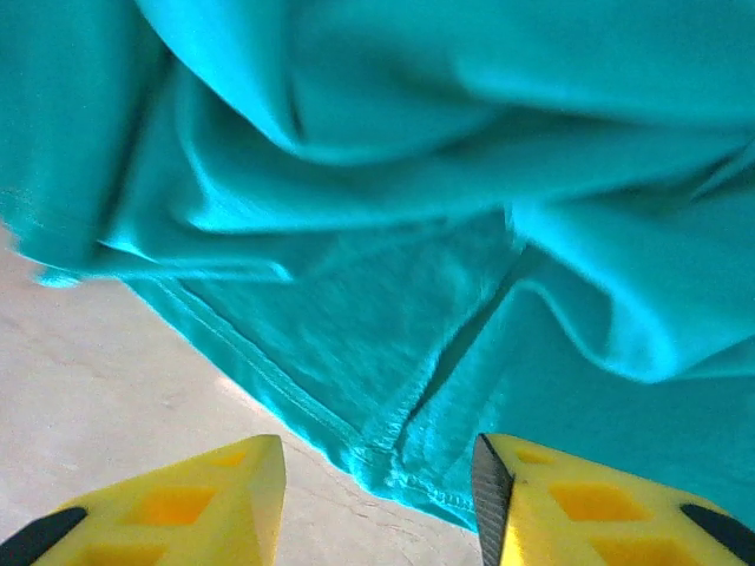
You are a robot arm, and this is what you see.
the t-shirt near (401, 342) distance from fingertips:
6.8 centimetres
